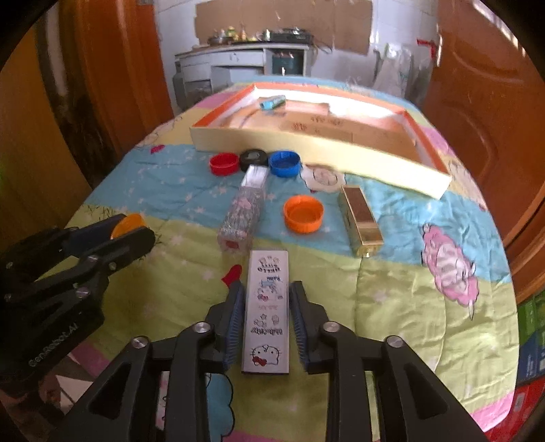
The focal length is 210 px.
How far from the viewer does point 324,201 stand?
175mm

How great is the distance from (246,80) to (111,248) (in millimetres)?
613

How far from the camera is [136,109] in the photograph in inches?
9.39

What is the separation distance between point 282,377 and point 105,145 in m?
0.336

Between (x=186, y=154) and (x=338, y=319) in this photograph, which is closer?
(x=338, y=319)

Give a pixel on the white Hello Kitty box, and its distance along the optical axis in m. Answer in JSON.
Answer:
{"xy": [267, 311], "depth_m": 0.111}

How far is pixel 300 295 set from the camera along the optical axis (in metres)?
0.104

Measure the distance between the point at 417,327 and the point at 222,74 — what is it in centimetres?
220.3

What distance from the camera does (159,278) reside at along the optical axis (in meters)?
0.134

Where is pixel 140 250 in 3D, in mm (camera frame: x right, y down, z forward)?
(-82, 11, 117)

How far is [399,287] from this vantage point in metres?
0.123

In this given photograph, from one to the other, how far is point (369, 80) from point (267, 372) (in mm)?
2216

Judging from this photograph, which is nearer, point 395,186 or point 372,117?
point 395,186

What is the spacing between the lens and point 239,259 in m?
0.144

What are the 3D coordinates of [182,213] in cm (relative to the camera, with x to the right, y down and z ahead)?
(-7.5, -1.7, 17.1)

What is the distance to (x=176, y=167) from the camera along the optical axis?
0.696ft

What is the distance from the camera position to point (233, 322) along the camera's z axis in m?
0.087

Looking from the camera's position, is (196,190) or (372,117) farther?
(372,117)
